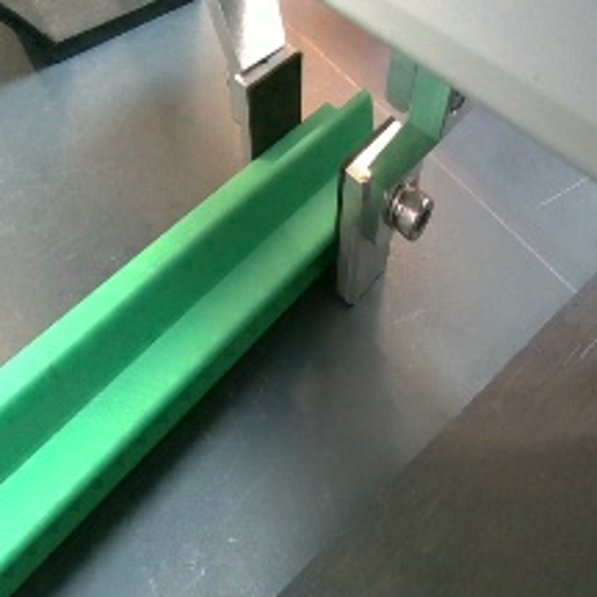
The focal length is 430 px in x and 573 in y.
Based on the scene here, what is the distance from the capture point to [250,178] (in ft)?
0.458

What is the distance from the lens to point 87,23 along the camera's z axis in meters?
0.207

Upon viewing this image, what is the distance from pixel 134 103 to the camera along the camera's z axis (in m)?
0.189

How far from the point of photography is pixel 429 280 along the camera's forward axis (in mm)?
144

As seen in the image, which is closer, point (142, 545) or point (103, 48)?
point (142, 545)

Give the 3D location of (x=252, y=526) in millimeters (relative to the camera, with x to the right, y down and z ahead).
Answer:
(-11, 43, 108)

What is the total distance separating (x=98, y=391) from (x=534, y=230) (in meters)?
0.149

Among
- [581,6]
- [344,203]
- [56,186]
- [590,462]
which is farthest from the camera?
[56,186]

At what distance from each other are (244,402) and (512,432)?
6.9 centimetres

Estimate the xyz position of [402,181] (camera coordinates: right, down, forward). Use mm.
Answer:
(31, -27, 131)

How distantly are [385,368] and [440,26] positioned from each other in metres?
0.077

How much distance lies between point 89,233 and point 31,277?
22 millimetres

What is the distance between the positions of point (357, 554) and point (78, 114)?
17.4cm

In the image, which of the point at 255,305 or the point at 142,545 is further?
the point at 255,305

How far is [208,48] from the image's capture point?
0.684 feet

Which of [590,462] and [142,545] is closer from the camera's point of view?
[590,462]

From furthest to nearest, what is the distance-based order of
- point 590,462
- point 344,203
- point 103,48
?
point 103,48, point 344,203, point 590,462

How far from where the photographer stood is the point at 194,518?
0.356 feet

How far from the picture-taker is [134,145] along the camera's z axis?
0.576 ft

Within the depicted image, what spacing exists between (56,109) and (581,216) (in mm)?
215

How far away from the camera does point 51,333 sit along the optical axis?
111mm

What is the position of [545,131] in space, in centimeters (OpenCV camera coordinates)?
(3.5, -1.8, 6.2)

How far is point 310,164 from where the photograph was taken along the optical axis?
0.490ft
